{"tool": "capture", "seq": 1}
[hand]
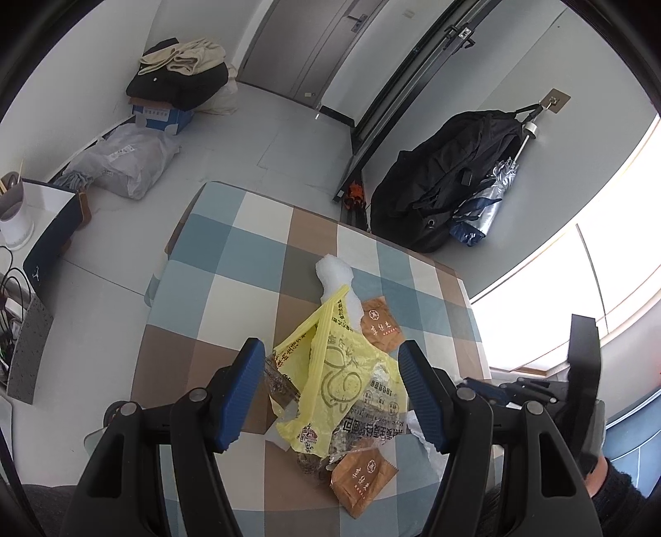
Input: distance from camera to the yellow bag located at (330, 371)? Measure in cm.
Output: 16.7 cm
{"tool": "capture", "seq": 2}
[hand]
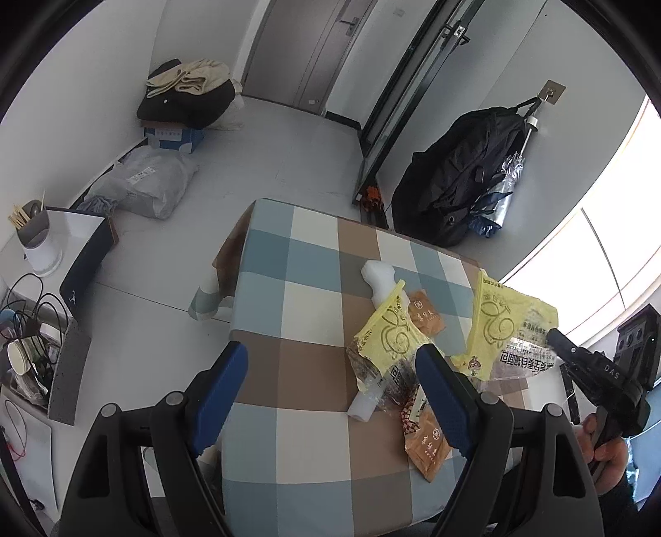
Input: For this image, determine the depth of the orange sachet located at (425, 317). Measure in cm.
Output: 30.4 cm
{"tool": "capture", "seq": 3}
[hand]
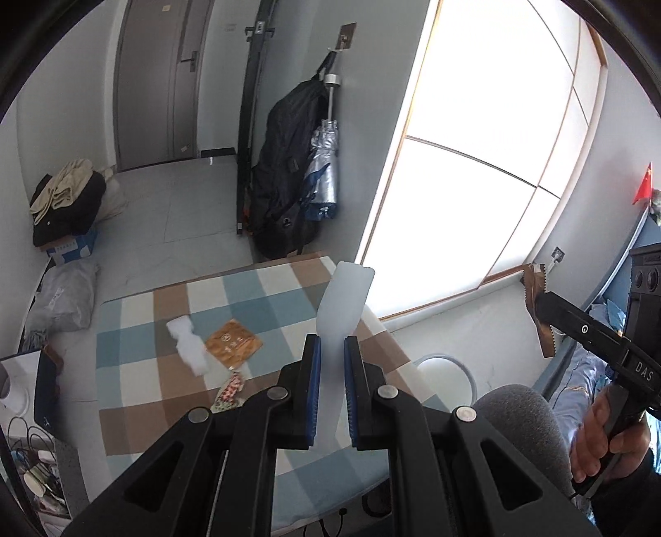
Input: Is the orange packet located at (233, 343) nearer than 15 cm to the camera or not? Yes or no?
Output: no
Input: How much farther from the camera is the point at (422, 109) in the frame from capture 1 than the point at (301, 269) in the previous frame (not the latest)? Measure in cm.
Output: 60.3 cm
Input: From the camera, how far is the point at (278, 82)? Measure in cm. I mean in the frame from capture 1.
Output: 179.2 cm
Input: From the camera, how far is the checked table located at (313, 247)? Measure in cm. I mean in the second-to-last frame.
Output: 30.5 cm
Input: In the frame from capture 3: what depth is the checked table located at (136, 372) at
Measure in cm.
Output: 25.3 cm
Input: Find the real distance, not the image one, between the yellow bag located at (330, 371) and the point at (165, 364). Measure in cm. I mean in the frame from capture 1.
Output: 12.2 cm
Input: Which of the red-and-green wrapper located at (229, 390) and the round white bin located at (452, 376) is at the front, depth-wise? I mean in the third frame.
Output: the red-and-green wrapper
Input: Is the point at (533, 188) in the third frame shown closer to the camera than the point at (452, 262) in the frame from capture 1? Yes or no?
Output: no
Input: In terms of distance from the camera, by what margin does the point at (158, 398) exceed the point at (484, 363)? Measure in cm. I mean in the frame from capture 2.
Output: 26.2 cm
